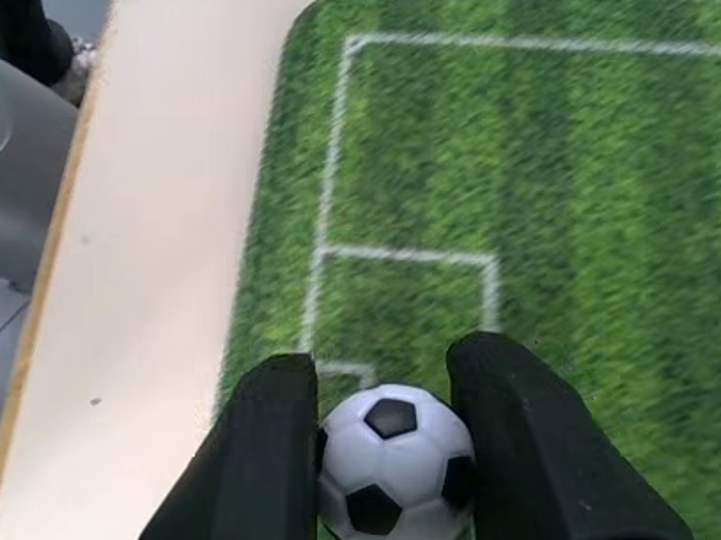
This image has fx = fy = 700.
distance the soccer ball near (394,468) and the surface at (7,232)
[A] 0.218m
[B] 0.313m
Answer: [B]
distance the surface at (323,39) and the surface at (576,232)
[A] 0.036m
[B] 0.064m
Answer: [B]
distance the surface at (346,324) and the surface at (271,291)
[A] 0.069m
[B] 0.151m
[C] 0.032m
[D] 0.015m
Answer: [D]
